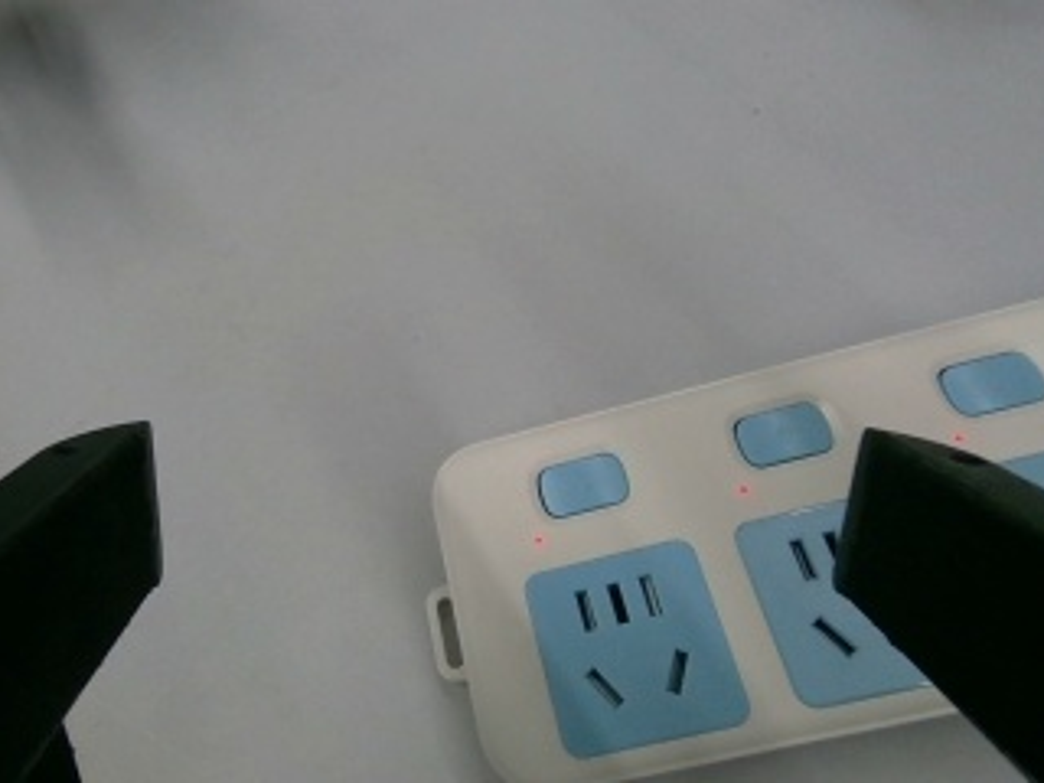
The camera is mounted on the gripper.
1. The small blue button at pixel <996, 383> — how wide is it in reality? Reply in plain English.
About 11 millimetres, judging by the image.
2. Give an estimate of the overall length of the small blue button at pixel <996, 383>. Reply in plain English.
Approximately 18 millimetres.
3. In three-dimensional space, how far apart are the small blue button at pixel <996, 383> and the power strip at pixel <660, 647>? Reply in plain English.
About 86 millimetres apart.
